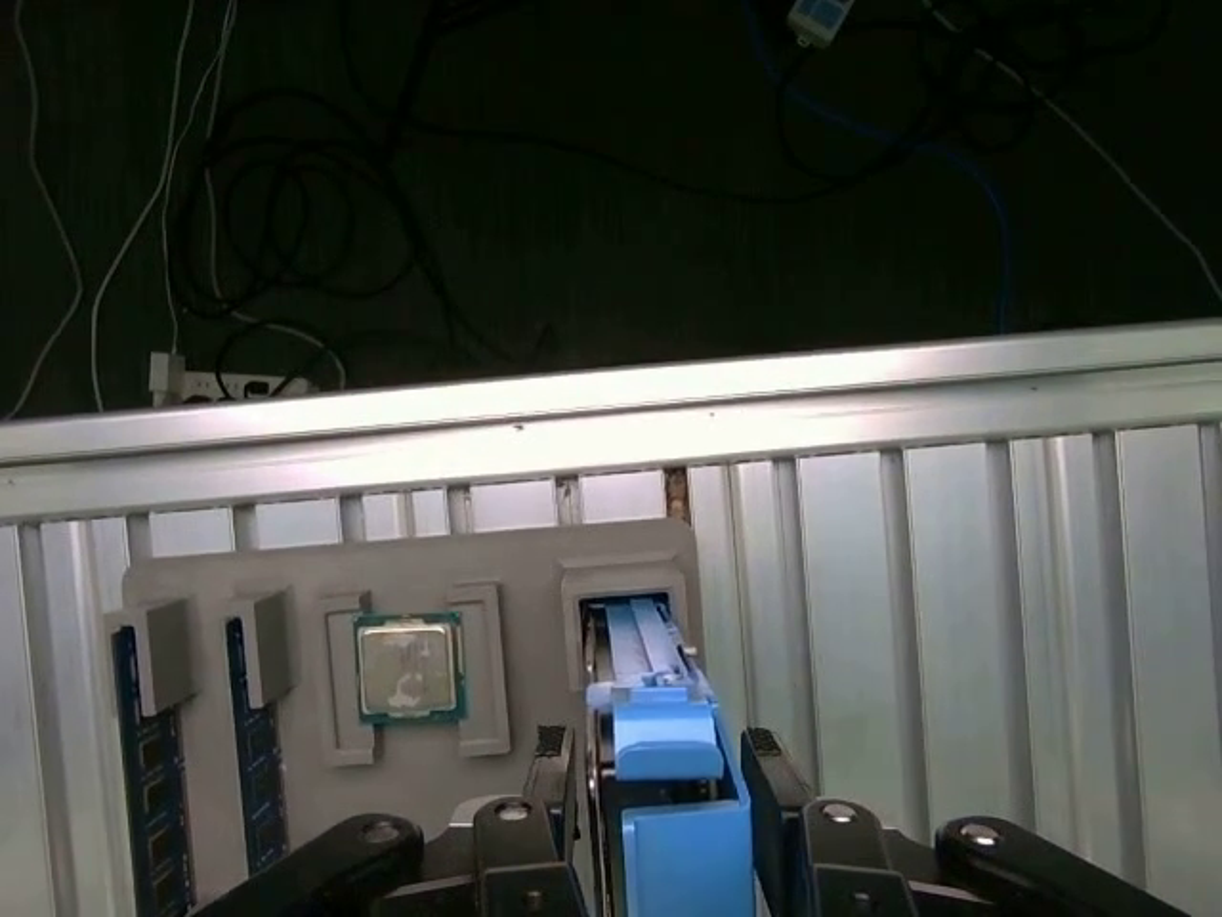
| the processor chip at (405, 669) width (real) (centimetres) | 3.6 |
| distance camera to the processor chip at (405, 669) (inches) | 10.2 |
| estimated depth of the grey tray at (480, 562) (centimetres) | 27.1 |
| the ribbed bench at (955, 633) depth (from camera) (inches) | 11.0 |
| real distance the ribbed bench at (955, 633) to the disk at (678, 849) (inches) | 7.9 |
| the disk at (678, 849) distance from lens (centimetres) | 11.9 |
